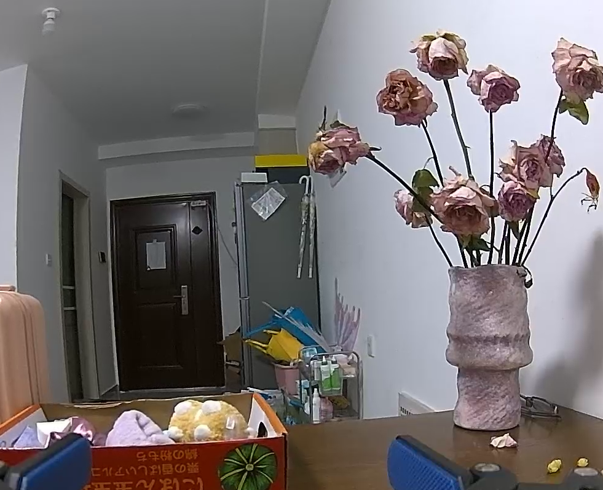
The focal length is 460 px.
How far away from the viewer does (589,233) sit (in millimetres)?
649

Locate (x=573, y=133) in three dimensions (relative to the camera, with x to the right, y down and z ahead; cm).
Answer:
(46.7, -21.1, 67.0)

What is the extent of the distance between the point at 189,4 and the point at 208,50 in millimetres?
570

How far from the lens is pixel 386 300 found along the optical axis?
1.761m

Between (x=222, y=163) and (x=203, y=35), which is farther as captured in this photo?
(x=222, y=163)

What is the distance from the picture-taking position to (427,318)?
4.513ft

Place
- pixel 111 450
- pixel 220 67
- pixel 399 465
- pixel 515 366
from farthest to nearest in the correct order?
pixel 220 67 > pixel 515 366 > pixel 111 450 > pixel 399 465

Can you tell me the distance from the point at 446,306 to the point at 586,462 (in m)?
0.851

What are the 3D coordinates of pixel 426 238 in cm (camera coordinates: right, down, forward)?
(38.6, -3.0, 138.0)

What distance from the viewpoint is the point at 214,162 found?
15.960ft

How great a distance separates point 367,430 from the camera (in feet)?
2.059

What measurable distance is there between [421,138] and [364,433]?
38.28 inches

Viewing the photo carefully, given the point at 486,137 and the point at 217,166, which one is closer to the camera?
the point at 486,137

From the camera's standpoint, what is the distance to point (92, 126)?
3955 millimetres

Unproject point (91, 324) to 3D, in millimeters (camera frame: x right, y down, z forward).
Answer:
(-1903, 687, 3814)

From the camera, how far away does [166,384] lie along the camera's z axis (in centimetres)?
455.0

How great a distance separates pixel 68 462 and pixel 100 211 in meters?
4.794

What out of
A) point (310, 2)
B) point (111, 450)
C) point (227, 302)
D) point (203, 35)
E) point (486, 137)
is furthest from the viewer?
point (227, 302)

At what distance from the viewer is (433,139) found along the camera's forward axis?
1.285 metres

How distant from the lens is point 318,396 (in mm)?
2065

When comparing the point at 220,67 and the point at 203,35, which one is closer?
the point at 203,35

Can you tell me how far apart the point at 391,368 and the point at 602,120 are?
1306 mm

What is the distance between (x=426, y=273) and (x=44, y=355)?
1.101 m
